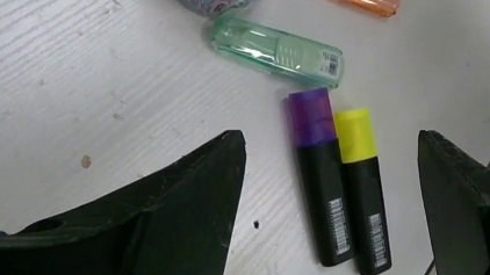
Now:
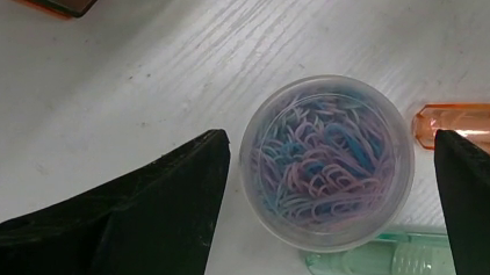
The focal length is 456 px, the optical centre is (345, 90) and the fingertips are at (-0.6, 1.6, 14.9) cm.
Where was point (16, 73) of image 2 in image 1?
out of view
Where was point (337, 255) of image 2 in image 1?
[238, 32]
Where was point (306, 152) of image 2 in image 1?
out of view
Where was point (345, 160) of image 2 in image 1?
out of view
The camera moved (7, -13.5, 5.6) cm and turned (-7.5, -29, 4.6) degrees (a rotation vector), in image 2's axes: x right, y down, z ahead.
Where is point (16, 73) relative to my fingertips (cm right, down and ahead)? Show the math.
In image 1: out of view, so can't triangulate
Depth ≈ 19.0 cm
Right of the camera ≈ -13.9 cm
Down from the camera ≈ -0.7 cm
Offset = (right, down, depth) − fingertips = (-13.9, -0.7, 19.0) − (-0.6, 1.6, 14.9) = (-13.3, -2.3, 4.1) cm
Between the fingers? no
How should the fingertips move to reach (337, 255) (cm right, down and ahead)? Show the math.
In image 1: (238, 32)
Lens distortion: small
With the camera's turn undone = (238, 32) rotated by (7.5, 29, -4.6) degrees = (467, -33)
Disparity in y = -33 − 255 = -288 px
Pixels from centre = -33 − 90 = -123 px
Depth = (focal length × move down − pixels from centre × move ahead) / disparity = (456 × (-13.5) − (-123) × 5.6) / (-288) = (-6156 − (-688.8)) / (-288) = -5467.2 / (-288) = 19.0 cm
Right of the camera = (x − centre x) × depth / focal length = (337 − 345) × 19.0 / 456 = -0.3 cm
Down from the camera = (y − centre y) × depth / focal length = (255 − 90) × 19.0 / 456 = 6.9 cm
Offset = (right, down, depth) − fingertips = (-0.3, 6.9, 19.0) − (-0.6, 1.6, 14.9) = (0.3, 5.3, 4.1) cm
Between the fingers? no
